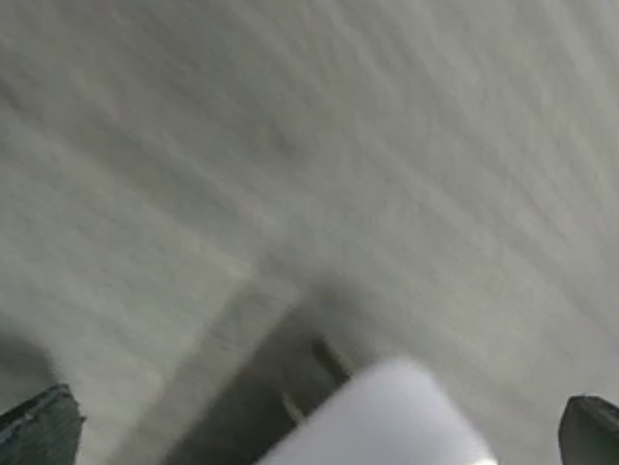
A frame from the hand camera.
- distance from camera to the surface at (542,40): 19.2 centimetres.
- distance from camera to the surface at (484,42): 18.0 centimetres.
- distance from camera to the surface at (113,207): 14.2 centimetres.
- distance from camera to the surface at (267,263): 17.2 centimetres.
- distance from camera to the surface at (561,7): 19.1 centimetres.
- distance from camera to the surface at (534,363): 27.4 centimetres.
